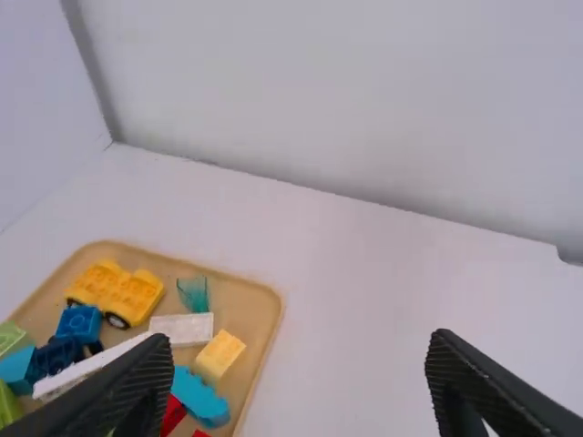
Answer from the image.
Q1. Going 18cm along the direction the fingers point: short of the light blue wavy block at 199,397 still? (yes/no)
A1. No.

Q2. For the dark blue block at 78,322, what's the left/right correction for the gripper in cm?
A2. Seen from the wrist camera, the dark blue block at 78,322 is offset from the fingertips by 22.0cm to the left.

Q3. What's the distance from the claw tips to the tan tray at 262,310 in cm?
A3. Distance from the fingertips to the tan tray: 31.4cm.

Q4. If the gripper were to line up with the light blue wavy block at 199,397, would it shift left or right?
A4. The light blue wavy block at 199,397 lies to the gripper's left.

Q5. What's the lateral misalignment of the plain yellow block at 219,356 relative to the jaws in cm?
A5. The side offset from the fingertips to the plain yellow block at 219,356 works out to 7.6cm to the left.

Q6. how far forward along the gripper's axis is the plain yellow block at 219,356 relative to the finger tips
(in cm)
A6. Looking down the gripper's axis, the fingertips are behind the plain yellow block at 219,356 by 17.7cm.

Q7. Should the hand be moved left or right to match up with the short white block at 183,329?
A7. To grasp the short white block at 183,329, the jaws have to slide left.

